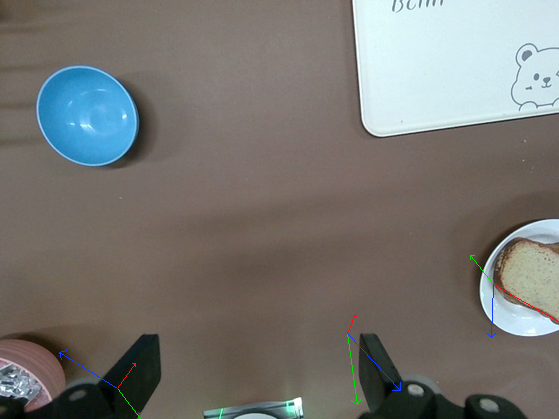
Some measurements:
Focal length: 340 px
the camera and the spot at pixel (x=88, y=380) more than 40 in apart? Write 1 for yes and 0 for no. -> 0
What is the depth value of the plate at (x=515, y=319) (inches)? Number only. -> 24.1
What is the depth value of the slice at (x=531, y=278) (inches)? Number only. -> 21.8
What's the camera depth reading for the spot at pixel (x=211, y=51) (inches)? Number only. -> 19.7
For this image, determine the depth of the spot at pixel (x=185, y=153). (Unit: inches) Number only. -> 21.1
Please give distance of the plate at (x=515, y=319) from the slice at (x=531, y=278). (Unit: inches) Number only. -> 4.1
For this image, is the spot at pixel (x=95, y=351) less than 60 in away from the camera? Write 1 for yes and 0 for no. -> 1
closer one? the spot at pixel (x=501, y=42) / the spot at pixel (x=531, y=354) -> spot at pixel (x=501, y=42)
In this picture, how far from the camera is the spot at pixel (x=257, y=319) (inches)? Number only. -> 24.1
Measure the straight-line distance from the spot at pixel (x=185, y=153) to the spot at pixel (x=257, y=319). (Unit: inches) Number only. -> 12.5
